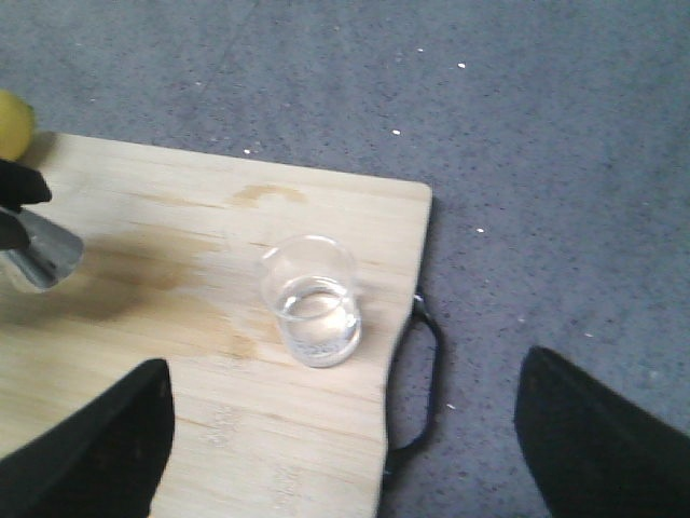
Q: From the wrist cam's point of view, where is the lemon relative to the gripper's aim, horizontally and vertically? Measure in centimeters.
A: left: 23.1 and up: 2.2
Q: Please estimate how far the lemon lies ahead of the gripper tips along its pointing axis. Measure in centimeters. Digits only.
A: 28.9
